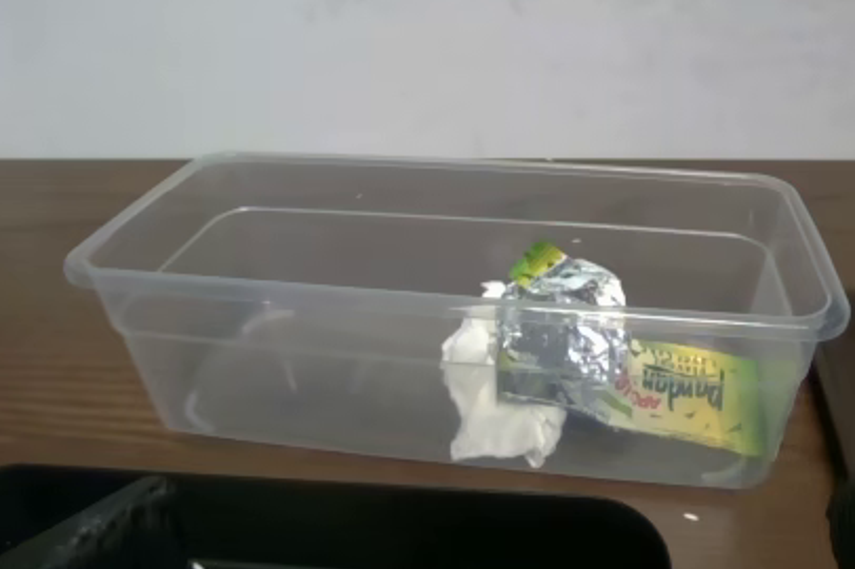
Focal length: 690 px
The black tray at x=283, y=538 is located 20.9 centimeters from the end effector's fingertips.
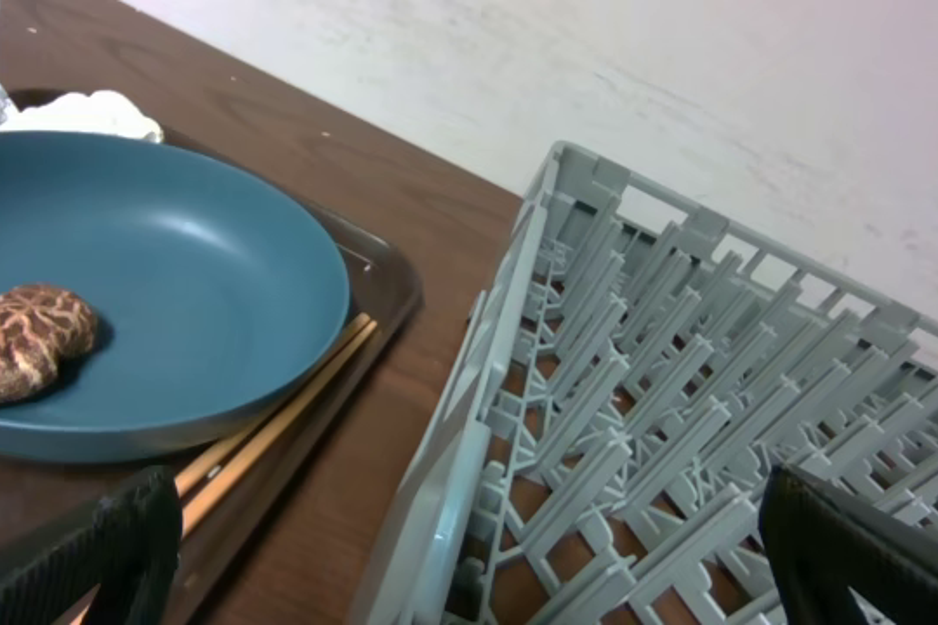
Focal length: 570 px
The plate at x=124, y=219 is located 30.5 centimeters from the end effector's fingertips.
